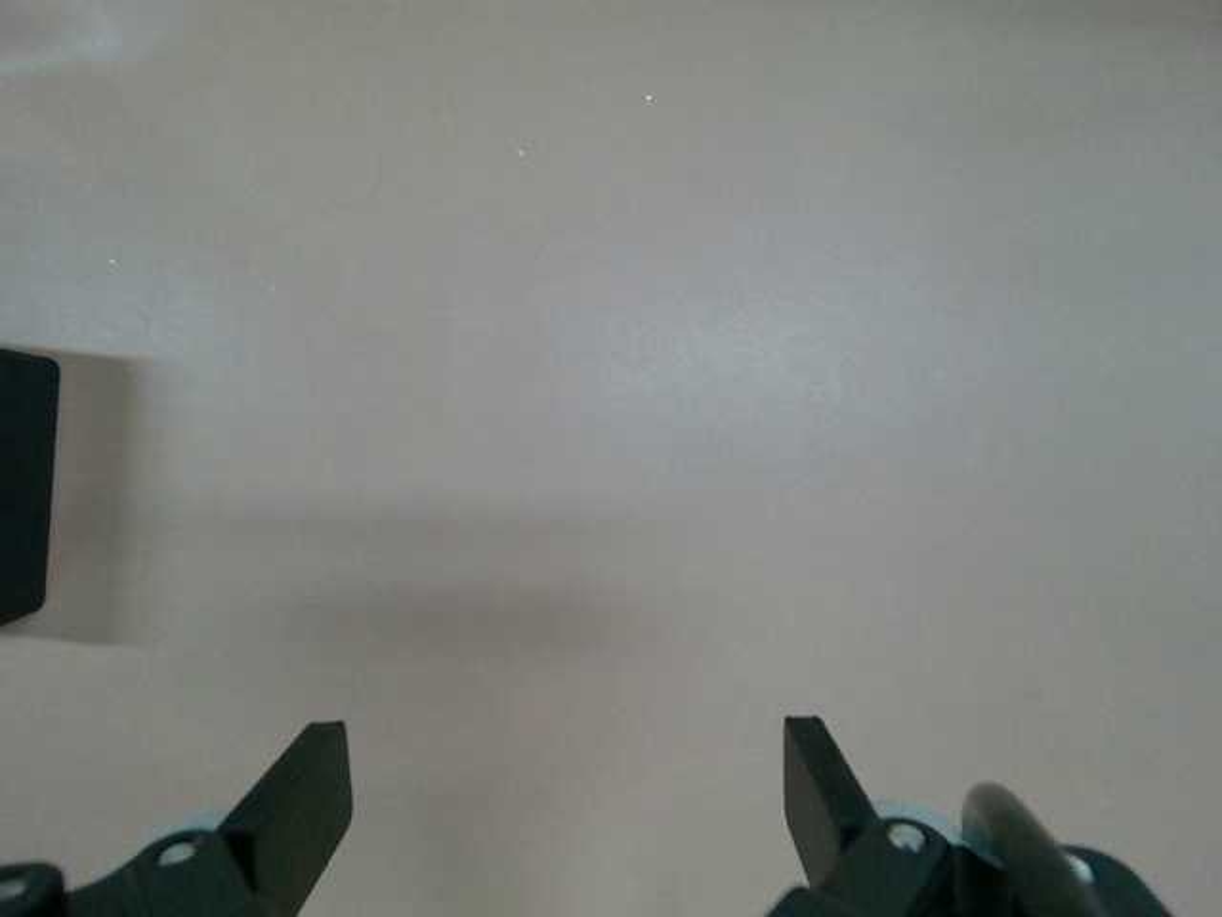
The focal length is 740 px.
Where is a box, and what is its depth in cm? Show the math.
Pixel: (21, 488)
Opposite edges: (30, 354), (30, 614)
Apparent span = 614 − 354 = 260 px
Actual span ≈ 22.5 cm
Depth = focal length × actual span / apparent span = 740 × 22.5 / 260 = 64.0 cm
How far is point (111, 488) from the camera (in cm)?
64.1
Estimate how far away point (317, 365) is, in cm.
63.0
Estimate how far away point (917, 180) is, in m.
0.608
